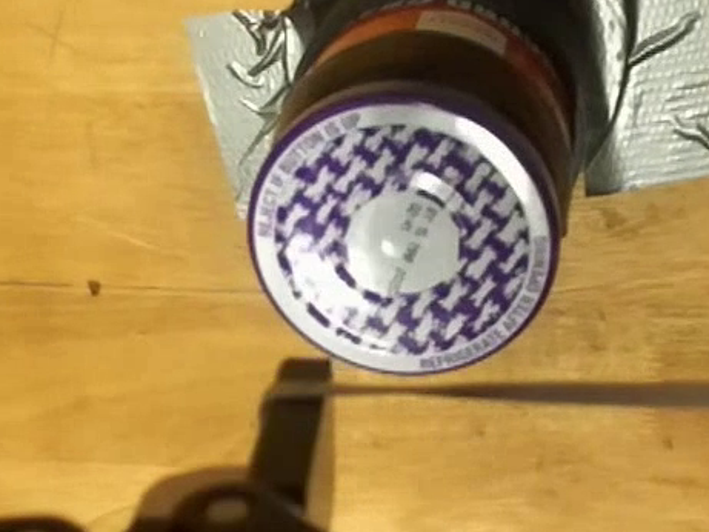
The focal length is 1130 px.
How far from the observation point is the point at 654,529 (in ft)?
1.398

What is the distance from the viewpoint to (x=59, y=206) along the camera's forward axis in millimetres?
402

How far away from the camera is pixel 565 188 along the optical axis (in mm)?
238

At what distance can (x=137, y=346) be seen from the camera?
425mm

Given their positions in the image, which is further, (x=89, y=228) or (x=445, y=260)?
(x=89, y=228)

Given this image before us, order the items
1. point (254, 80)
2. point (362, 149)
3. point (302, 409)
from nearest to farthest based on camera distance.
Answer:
1. point (302, 409)
2. point (362, 149)
3. point (254, 80)

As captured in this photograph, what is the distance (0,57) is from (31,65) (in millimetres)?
10

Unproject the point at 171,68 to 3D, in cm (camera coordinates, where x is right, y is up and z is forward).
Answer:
(-5.9, 6.5, 37.1)

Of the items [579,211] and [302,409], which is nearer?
[302,409]

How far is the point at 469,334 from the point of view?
0.792 feet

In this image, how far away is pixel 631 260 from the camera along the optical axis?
376mm

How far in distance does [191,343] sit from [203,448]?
0.155ft

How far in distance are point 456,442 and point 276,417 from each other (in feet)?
0.958

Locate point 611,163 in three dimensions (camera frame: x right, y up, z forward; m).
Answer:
(0.083, 0.033, 0.360)

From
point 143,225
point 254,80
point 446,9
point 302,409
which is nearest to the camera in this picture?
point 302,409

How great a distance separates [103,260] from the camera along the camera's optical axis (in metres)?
0.410

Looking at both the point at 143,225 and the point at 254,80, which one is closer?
the point at 254,80

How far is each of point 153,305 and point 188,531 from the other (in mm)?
307

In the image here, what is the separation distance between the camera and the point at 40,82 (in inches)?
14.99

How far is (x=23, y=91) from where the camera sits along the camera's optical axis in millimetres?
384

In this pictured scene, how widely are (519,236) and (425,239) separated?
19 mm

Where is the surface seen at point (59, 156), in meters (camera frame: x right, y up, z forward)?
(-0.101, 0.038, 0.393)

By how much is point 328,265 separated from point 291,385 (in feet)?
0.308
